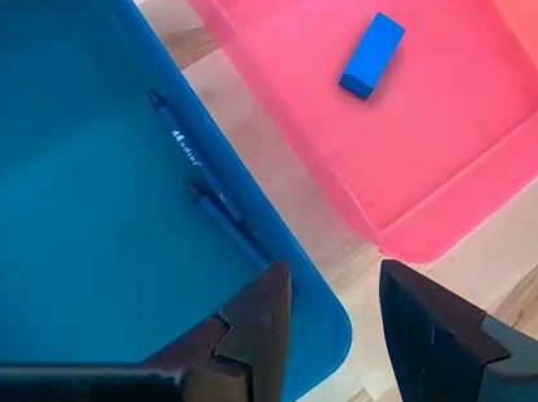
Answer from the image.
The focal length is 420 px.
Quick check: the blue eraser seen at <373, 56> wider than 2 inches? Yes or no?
No

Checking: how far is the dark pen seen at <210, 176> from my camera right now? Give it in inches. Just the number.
9.1

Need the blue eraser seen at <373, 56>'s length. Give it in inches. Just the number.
2.0

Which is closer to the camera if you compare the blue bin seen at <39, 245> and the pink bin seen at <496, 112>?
blue bin

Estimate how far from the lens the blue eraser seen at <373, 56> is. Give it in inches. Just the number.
9.8

